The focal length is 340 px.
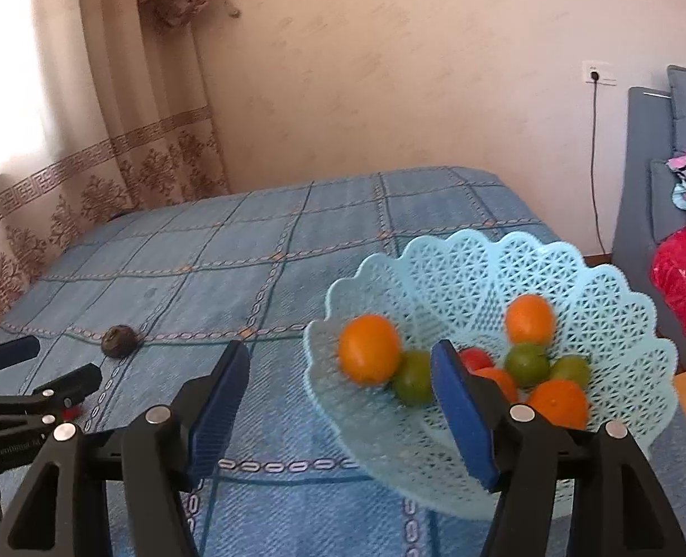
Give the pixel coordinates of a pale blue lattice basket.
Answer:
(481,251)

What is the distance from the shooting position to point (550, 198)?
3.953 feet

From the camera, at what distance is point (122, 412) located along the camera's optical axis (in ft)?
0.74

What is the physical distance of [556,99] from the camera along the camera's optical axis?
38.74 inches

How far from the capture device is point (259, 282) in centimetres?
36.1

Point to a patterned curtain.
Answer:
(6,229)

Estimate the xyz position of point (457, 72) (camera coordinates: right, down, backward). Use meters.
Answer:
(0.406, -0.713, -0.994)

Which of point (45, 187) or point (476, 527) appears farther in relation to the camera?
point (45, 187)

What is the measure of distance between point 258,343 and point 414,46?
1130mm

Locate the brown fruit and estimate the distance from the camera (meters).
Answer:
[119,341], 0.277 meters

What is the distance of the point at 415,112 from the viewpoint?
43.01 inches

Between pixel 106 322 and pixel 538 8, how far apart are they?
149.6 cm

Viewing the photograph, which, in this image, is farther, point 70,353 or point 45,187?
point 45,187

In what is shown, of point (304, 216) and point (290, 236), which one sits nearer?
point (290, 236)

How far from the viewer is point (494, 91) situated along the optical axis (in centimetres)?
101.3

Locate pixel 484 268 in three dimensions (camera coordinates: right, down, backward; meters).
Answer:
(0.111, -0.007, -0.254)

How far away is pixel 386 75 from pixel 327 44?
233 millimetres

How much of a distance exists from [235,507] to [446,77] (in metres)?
1.26

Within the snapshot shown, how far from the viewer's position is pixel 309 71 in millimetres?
1043

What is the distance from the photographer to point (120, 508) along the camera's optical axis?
15.2 centimetres
